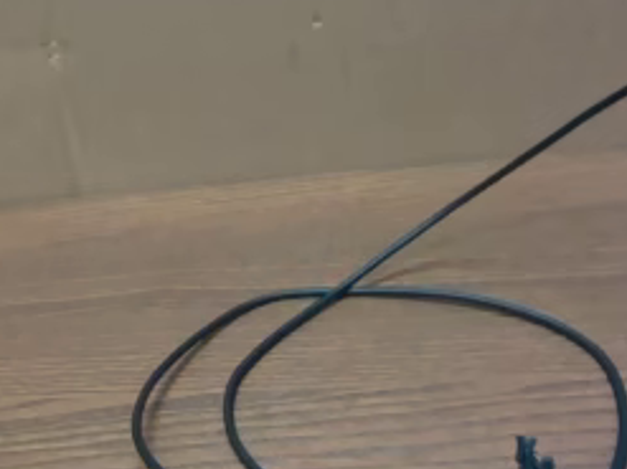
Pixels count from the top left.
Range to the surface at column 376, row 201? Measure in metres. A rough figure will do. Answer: 0.59
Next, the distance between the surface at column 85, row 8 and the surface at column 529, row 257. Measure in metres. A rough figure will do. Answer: 0.34
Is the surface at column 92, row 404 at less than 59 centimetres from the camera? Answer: Yes
